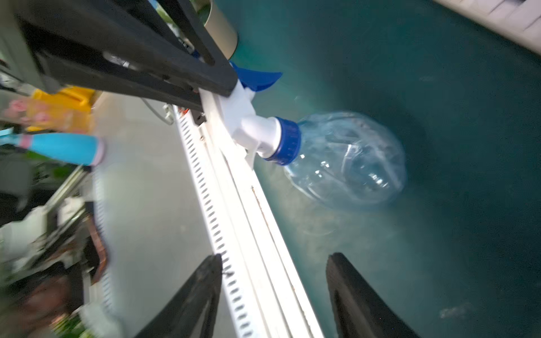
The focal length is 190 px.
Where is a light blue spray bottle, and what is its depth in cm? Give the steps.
Pixel: (72, 148)
Edge pixels: (50, 158), (53, 133)
Size in the image = √((53 − 50)² + (158 − 133)²) = 25 px
True size ≈ 6.7 cm
Depth = focal length × true size / size in the image = 190 × 6.7 / 25 = 50.9 cm
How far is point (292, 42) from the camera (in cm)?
32.2
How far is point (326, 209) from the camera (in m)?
0.256
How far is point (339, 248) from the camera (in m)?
0.242
